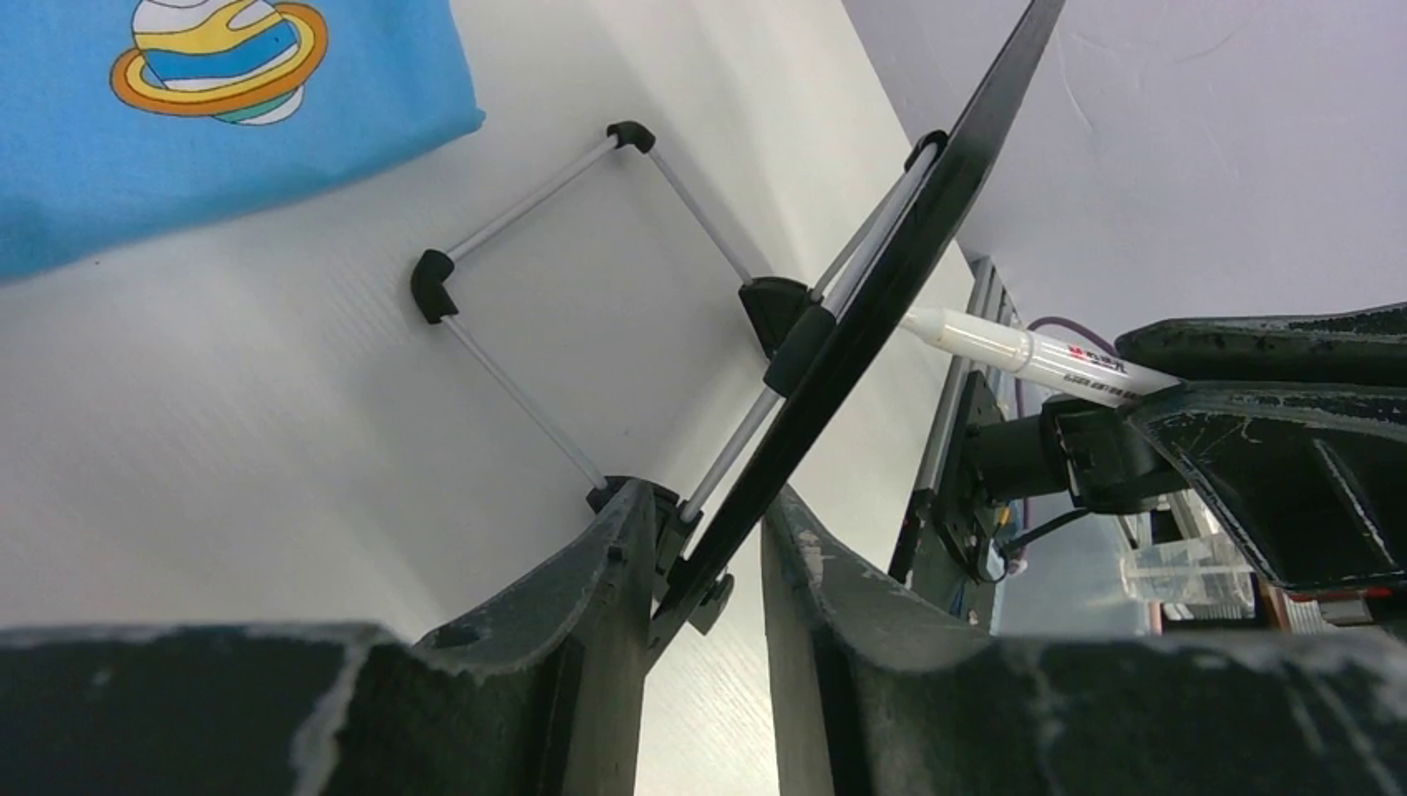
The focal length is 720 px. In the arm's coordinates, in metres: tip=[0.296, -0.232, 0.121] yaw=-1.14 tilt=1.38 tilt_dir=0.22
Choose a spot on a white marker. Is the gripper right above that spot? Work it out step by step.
White marker: pixel (1072, 368)
Where the gripper would land: (437, 564)
Error right in the picture ≈ 0.039 m
Error up in the picture ≈ 0.020 m
Picture right, in the arm's axes = (cos(yaw), sin(yaw)) = (cos(-1.14), sin(-1.14)) = (0.418, -0.909)
Picture up, in the arm's axes = (-sin(yaw), cos(yaw)) = (0.909, 0.418)
Move = error right × picture right + error up × picture up = 0.039 × (0.418, -0.909) + 0.020 × (0.909, 0.418) = (0.034, -0.027) m
Goal = tip + move = (0.296, -0.232) + (0.034, -0.027) = (0.330, -0.259) m
Length of the move = √(0.034² + (-0.027)²) = 0.043 m
Lined up (within 0.02 m)? 0.043 ≥ 0.02, so no
